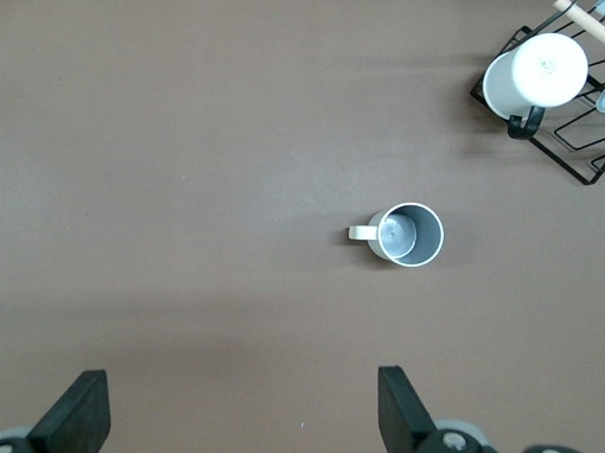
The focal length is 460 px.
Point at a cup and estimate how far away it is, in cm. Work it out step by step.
Position in the image: (403, 235)
Edges: (349, 234), (443, 234)
Span in pixels = 443 - 349 = 94 px
Actual span ≈ 12.3 cm
Depth = focal length · actual span / span in pixels = 460 · 12.3 / 94 = 60.2 cm
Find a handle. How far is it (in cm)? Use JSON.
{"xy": [518, 132], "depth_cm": 57.1}
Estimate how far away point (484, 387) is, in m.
0.663
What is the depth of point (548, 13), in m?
0.683
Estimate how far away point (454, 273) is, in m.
0.670
